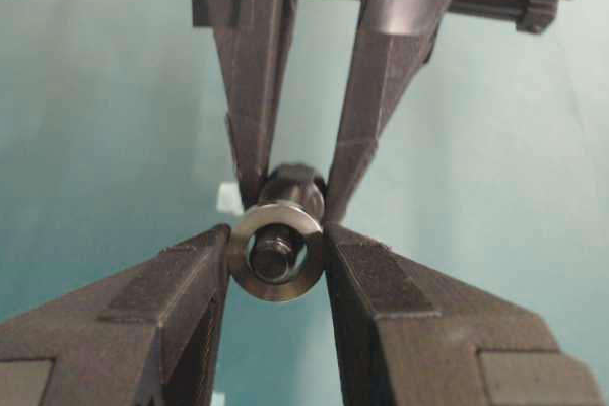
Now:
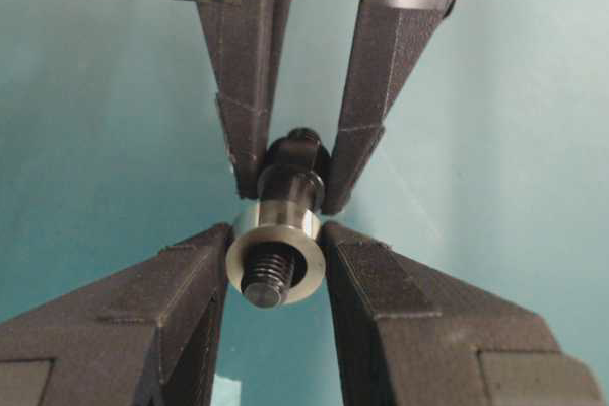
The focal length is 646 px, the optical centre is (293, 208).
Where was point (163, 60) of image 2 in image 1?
[161, 110]
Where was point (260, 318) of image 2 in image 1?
[245, 338]
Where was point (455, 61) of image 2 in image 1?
[420, 123]
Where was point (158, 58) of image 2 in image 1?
[156, 108]
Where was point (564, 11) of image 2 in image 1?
[514, 86]
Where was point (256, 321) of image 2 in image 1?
[241, 341]
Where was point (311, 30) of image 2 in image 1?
[292, 92]
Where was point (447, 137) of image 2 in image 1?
[414, 187]
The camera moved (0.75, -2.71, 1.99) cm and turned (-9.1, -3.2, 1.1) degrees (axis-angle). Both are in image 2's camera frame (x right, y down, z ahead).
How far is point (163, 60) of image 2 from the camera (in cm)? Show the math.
Match in image 1: (161, 110)
Lens distortion: small
With the camera's turn undone = (161, 110) rotated by (9.1, 3.2, -1.1) degrees = (191, 5)
Disparity in y = 5 - 60 = -55 px
Pixels from centre = 5 - 208 = -203 px
Depth = (focal length * move down - pixels from centre * move ahead) / disparity = (646 * (-2.71) - (-203) * 1.99) / (-55) = (-1750.66 - (-403.97)) / (-55) = -1346.69 / (-55) = 24.5 cm
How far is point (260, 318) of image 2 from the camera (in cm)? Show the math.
Match in image 1: (245, 338)
Lens distortion: small
With the camera's turn undone = (245, 338) rotated by (9.1, 3.2, -1.1) degrees = (283, 234)
Disparity in y = 234 - 318 = -84 px
Pixels from centre = 234 - 208 = 26 px
Depth = (focal length * move down - pixels from centre * move ahead) / disparity = (646 * (-2.71) - 26 * 1.99) / (-84) = (-1750.66 - 51.74) / (-84) = -1802.4 / (-84) = 21.5 cm
